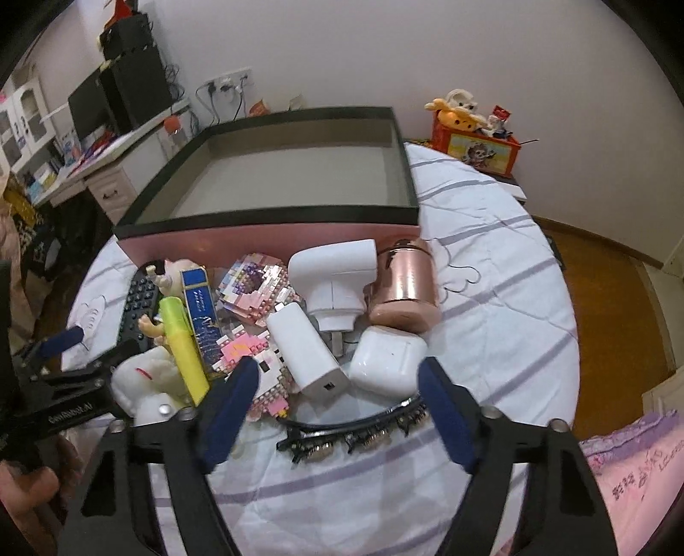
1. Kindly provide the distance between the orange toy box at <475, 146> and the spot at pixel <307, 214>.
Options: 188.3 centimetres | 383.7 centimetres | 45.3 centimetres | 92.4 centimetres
92.4 centimetres
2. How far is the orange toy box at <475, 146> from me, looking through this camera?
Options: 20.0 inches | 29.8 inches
29.8 inches
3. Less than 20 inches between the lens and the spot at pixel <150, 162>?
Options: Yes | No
No
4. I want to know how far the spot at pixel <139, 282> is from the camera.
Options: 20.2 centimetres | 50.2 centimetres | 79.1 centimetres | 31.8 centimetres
20.2 centimetres
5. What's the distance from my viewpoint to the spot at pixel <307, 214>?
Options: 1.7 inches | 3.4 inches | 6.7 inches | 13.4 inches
6.7 inches
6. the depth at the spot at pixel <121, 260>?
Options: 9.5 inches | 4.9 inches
9.5 inches
